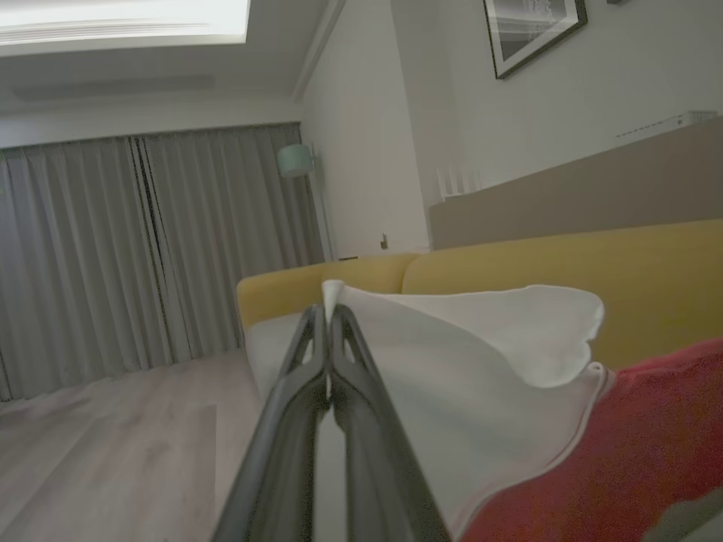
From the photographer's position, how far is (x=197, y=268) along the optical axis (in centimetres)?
319.4

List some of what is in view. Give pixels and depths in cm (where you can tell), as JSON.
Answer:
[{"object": "soft red-and-white knit garment", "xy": [468, 391]}, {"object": "pale wood-plank floor", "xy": [108, 452], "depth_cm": 153.5}]

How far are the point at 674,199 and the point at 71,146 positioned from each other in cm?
380.1

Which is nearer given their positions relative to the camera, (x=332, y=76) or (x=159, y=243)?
(x=332, y=76)

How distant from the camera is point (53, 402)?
94.43 inches

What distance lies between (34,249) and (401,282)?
3.091 m

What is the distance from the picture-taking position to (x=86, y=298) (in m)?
2.871

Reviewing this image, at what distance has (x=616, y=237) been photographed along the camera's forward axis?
813mm

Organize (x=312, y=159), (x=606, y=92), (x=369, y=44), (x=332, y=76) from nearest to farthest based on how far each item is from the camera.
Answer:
(x=606, y=92) < (x=369, y=44) < (x=332, y=76) < (x=312, y=159)

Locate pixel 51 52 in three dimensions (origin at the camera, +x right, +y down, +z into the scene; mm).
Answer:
(-2032, -1452, 2200)

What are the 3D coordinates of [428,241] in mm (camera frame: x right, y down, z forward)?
(332, -148, 1887)

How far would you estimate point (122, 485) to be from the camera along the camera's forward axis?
4.118 ft

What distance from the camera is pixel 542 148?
1.516m

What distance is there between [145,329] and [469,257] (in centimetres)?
293.2

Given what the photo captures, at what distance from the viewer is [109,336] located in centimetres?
292.6

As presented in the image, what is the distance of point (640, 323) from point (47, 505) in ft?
6.195

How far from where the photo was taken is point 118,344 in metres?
2.949

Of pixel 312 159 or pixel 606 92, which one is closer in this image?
pixel 606 92
